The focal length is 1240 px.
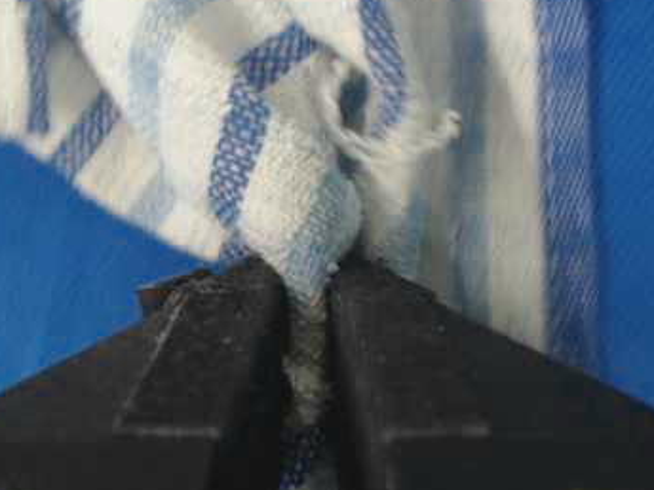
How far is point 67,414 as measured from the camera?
0.296ft

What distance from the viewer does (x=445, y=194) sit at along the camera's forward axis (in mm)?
153

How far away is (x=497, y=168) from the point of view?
0.517ft

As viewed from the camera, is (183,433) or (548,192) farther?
(548,192)

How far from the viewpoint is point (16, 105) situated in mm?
141

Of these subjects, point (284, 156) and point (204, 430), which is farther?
point (284, 156)

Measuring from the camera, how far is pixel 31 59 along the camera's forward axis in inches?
5.47

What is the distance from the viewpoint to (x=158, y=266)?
173 mm

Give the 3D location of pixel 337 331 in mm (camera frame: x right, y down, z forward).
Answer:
(1, 9, 124)

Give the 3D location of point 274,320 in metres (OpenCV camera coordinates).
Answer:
(-0.005, 0.008, 0.125)

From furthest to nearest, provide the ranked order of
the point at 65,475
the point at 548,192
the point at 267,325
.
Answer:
the point at 548,192 > the point at 267,325 > the point at 65,475

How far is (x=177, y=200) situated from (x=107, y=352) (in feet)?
0.147

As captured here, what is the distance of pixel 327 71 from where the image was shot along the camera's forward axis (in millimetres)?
139

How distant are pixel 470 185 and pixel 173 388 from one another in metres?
0.068

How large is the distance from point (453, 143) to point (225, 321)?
47 mm

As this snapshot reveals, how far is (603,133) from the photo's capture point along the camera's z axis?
0.175m

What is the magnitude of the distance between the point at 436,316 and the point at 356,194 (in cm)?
1.9

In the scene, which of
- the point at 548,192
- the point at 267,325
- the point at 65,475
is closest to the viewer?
the point at 65,475

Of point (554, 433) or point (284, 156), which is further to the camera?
point (284, 156)

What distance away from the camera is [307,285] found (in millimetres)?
139

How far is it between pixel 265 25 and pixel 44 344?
0.061 m

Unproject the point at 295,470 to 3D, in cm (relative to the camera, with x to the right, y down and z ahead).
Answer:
(-0.3, 2.5, 13.5)
